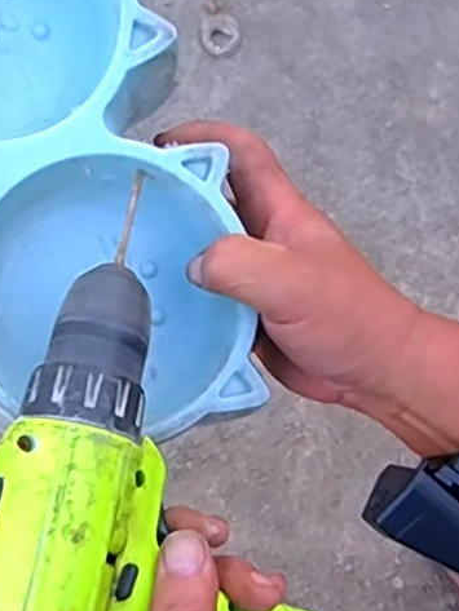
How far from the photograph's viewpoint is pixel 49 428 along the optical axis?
0.823 ft

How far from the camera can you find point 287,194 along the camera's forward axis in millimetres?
342

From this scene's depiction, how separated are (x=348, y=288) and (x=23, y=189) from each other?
0.15m

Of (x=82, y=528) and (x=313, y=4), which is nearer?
(x=82, y=528)

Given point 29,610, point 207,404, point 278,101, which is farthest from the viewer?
point 278,101

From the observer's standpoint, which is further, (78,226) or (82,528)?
(78,226)

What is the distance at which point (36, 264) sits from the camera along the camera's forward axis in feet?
1.09

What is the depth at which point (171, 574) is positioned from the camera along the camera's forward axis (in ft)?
0.84

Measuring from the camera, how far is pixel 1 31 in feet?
1.10

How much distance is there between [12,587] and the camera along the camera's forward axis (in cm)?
23.2

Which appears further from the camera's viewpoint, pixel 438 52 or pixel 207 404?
pixel 438 52

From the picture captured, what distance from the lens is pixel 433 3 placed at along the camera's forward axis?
114.3cm

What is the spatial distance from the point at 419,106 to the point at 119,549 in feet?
3.10

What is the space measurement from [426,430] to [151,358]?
130 mm

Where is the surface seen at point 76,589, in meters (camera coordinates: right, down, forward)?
(-0.050, 0.093, 0.235)

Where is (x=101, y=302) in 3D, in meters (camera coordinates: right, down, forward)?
(-0.049, -0.001, 0.279)

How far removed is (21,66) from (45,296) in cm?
10.4

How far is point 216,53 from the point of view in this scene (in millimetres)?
1101

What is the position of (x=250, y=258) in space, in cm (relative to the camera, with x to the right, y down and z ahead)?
(0.8, -1.9, 30.6)

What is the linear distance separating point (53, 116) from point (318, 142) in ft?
2.49

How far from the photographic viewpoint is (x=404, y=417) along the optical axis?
34.0cm

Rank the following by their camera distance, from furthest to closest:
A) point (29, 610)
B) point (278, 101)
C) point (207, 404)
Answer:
point (278, 101) > point (207, 404) > point (29, 610)

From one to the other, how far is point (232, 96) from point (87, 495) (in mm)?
903
